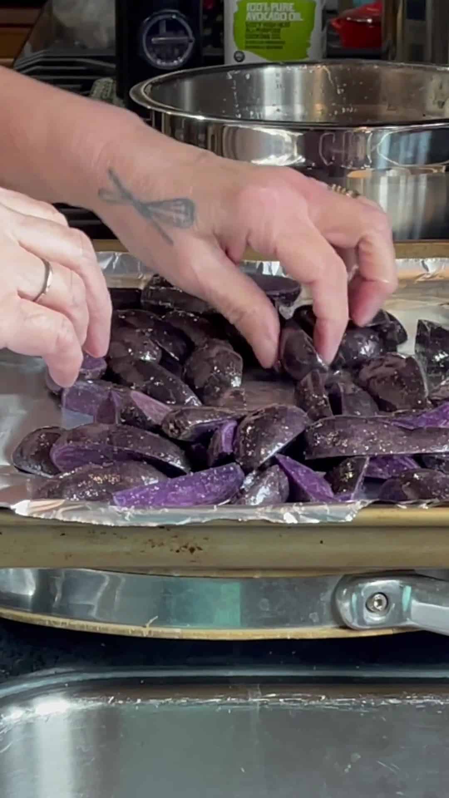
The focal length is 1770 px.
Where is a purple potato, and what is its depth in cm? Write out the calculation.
Location: (116, 448)
Edges: (55, 444), (183, 452)
Apparent size = sqrt((183 - 55)^2 + (452 - 444)^2) = 128 px
Real size: about 6.0 cm
Distance = focal length * real size / apparent size = 1770 * 6.0 / 128 = 83.0 cm
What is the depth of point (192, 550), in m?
0.751
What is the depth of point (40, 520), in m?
0.754
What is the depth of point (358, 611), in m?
0.793
